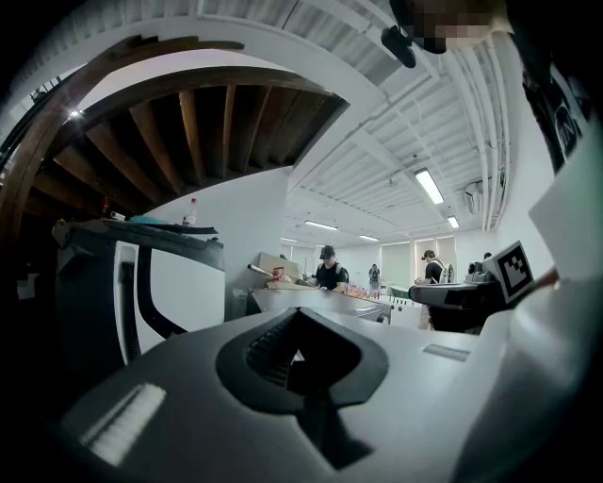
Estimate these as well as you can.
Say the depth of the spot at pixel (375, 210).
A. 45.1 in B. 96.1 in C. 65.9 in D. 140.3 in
D.
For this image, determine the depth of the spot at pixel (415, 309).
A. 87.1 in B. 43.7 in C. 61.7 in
A.
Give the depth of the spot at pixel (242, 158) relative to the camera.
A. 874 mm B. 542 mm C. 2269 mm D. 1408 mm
D.
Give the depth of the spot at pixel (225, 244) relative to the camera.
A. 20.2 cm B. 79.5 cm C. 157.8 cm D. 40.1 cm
C.
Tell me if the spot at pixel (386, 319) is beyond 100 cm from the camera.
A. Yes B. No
B.
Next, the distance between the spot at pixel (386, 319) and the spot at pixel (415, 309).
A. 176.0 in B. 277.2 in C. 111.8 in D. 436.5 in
C.
